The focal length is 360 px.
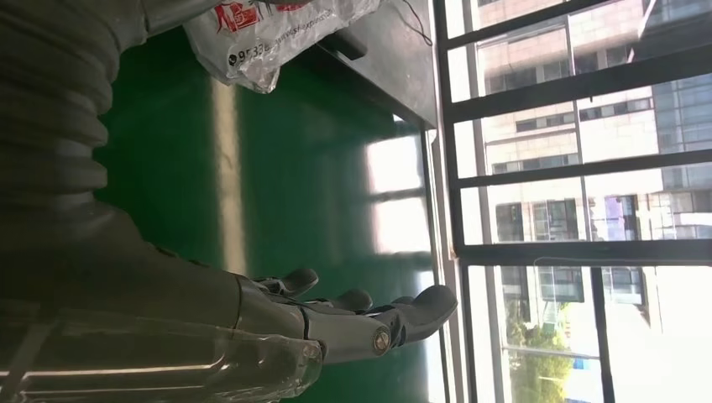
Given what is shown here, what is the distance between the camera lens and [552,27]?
2832 millimetres

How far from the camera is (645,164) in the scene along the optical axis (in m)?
2.384

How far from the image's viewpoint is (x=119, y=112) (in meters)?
0.310

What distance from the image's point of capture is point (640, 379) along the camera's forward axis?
8.036 ft

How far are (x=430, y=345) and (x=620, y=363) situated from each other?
248.6 centimetres

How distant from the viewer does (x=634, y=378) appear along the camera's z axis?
2469 mm

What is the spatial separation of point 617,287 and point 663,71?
1448 millimetres

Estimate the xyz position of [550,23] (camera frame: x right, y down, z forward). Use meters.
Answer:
(1.551, -1.455, 2.842)

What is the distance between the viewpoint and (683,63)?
2.175m

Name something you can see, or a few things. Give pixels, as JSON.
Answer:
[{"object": "package", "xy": [268, 34]}, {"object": "belt", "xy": [293, 184]}]

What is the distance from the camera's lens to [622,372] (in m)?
2.506

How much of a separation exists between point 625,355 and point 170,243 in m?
3.150

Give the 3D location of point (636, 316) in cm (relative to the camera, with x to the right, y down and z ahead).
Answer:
(193.9, 76.5, 246.8)

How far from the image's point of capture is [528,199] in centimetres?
280.7

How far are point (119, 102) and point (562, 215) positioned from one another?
115.80 inches
